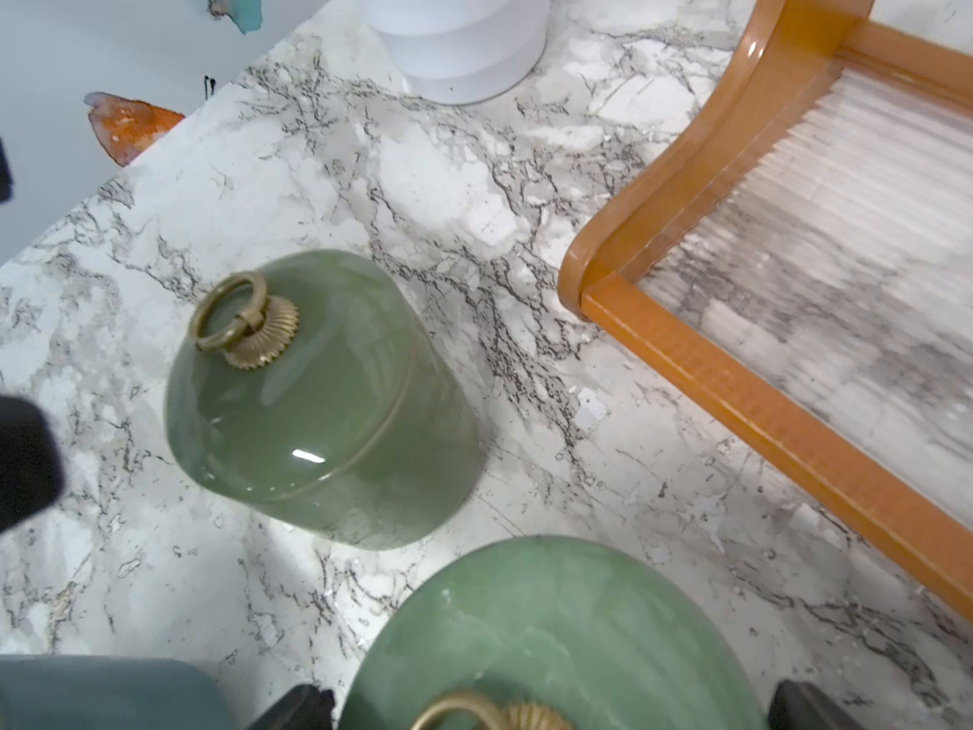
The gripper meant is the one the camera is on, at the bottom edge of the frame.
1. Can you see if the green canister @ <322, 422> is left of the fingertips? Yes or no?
yes
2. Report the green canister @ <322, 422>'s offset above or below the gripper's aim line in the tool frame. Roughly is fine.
Shift 39 millimeters up to line up.
